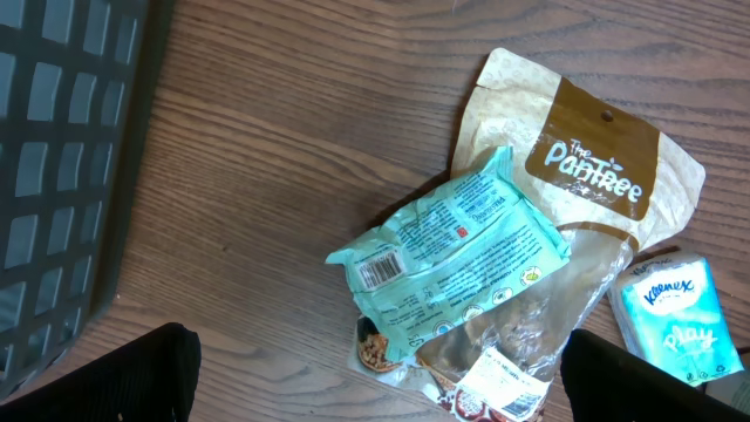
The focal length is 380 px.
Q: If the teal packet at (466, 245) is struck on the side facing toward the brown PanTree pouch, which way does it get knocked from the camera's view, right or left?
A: left
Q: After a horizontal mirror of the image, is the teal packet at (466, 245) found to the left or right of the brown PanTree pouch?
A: right
